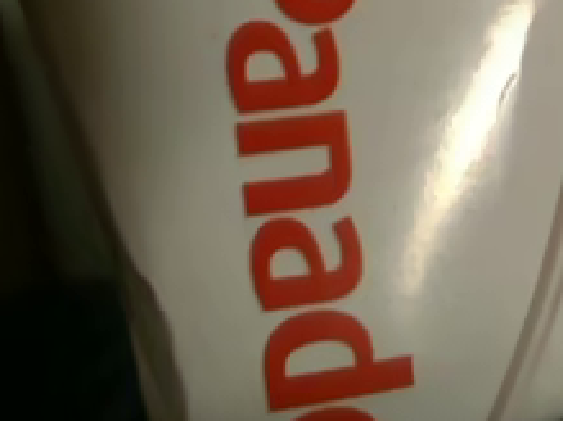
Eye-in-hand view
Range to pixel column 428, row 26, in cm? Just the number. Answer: 6.7
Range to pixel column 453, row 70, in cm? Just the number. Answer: 6.8
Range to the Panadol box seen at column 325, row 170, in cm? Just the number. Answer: 6.9
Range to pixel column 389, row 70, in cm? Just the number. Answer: 6.7
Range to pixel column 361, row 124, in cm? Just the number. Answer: 6.8
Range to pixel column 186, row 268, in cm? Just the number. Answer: 7.1
